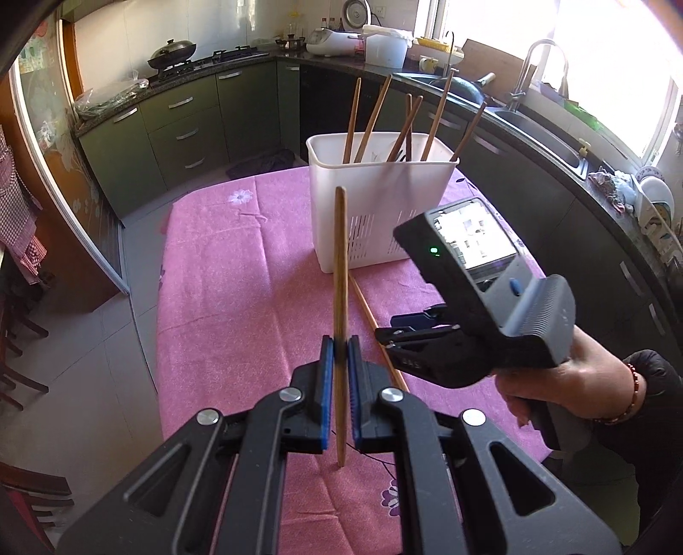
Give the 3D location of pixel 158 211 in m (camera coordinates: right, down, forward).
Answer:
(-1.195, -0.458, 1.402)

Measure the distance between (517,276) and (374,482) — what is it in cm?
21.9

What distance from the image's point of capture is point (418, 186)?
23.4 centimetres

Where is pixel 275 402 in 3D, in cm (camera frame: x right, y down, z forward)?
(-2.0, 3.9, 7.5)

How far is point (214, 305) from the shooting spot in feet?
0.956

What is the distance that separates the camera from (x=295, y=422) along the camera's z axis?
0.071 m

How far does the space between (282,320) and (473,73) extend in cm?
135.1

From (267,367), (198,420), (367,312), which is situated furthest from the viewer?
(367,312)

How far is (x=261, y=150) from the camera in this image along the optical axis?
5.470 feet

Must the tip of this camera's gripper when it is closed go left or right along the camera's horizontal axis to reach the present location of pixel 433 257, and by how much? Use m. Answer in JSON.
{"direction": "right", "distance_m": 0.053}

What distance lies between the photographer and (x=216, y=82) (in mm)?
1062

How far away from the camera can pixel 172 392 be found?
8.88 inches

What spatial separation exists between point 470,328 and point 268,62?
5.794 feet

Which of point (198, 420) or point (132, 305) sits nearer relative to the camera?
point (198, 420)

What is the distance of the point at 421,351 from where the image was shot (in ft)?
0.536

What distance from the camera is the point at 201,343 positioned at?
0.263 meters

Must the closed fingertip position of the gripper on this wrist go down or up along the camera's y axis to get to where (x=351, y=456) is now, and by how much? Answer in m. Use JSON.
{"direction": "down", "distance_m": 0.134}

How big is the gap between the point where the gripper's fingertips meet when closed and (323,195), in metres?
0.143

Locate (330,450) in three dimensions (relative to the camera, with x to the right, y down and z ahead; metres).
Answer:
(-0.008, 0.162, 0.212)

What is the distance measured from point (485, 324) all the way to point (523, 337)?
0.077 ft

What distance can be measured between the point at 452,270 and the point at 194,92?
163.4 cm

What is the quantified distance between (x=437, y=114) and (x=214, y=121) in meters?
1.564

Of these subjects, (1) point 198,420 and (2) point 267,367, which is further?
(2) point 267,367

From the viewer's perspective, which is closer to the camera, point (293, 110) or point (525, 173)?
point (525, 173)

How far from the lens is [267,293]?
12.02 inches

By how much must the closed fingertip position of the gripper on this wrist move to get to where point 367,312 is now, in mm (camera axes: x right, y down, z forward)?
(33, 2, 166)

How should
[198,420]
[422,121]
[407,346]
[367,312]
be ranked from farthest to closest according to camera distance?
[422,121] → [367,312] → [407,346] → [198,420]
